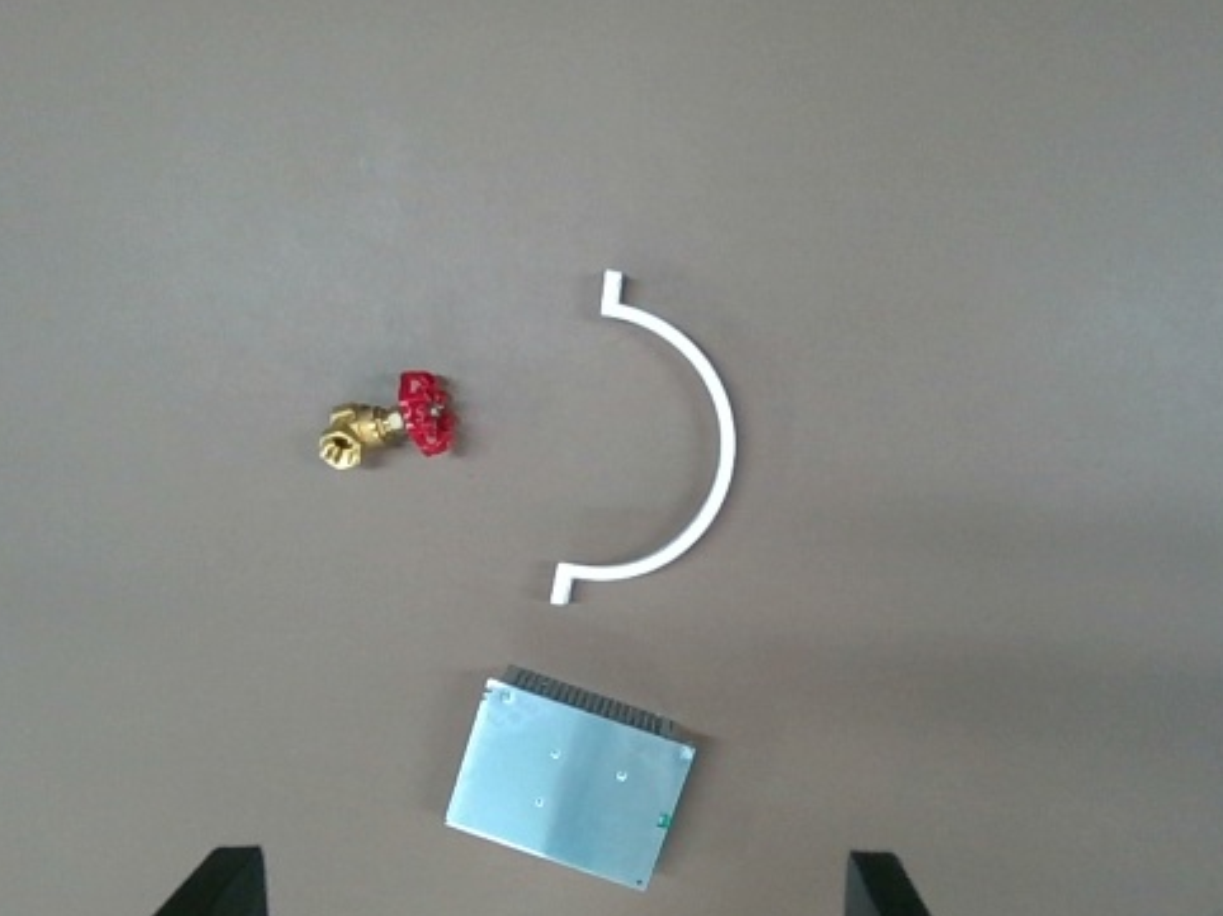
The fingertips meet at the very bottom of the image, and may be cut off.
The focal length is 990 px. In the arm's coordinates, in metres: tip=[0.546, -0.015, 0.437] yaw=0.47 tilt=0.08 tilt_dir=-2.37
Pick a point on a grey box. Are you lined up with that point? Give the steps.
Grey box: at (572, 777)
Going straight down, the gripper lands at: (652, 559)
Error right in the picture ≈ -0.050 m
Error up in the picture ≈ -0.131 m
Picture right, in the arm's axes = (cos(yaw), sin(yaw)) = (cos(0.47), sin(0.47)) = (0.892, 0.453)
Picture up, in the arm's axes = (-sin(yaw), cos(yaw)) = (-0.453, 0.892)
Move = error right × picture right + error up × picture up = -0.050 × (0.892, 0.453) + (-0.131) × (-0.453, 0.892) = (0.015, -0.140) m
New position = tip + move = (0.546, -0.015) + (0.015, -0.140) = (0.561, -0.155) m
Distance to move = √(0.015² + (-0.140)²) = 0.141 m
Lined up (within 0.02 m)? 0.141 ≥ 0.02, so no
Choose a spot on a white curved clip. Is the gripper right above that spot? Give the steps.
White curved clip: at (617, 308)
Going straight down, the gripper lands at: (652, 559)
Error right in the picture ≈ -0.018 m
Error up in the picture ≈ 0.146 m
Picture right, in the arm's axes = (cos(yaw), sin(yaw)) = (cos(0.47), sin(0.47)) = (0.892, 0.453)
Picture up, in the arm's axes = (-sin(yaw), cos(yaw)) = (-0.453, 0.892)
Move = error right × picture right + error up × picture up = -0.018 × (0.892, 0.453) + 0.146 × (-0.453, 0.892) = (-0.082, 0.122) m
New position = tip + move = (0.546, -0.015) + (-0.082, 0.122) = (0.464, 0.107) m
Distance to move = √((-0.082)² + 0.122²) = 0.147 m
Lined up (within 0.02 m)? 0.147 ≥ 0.02, so no
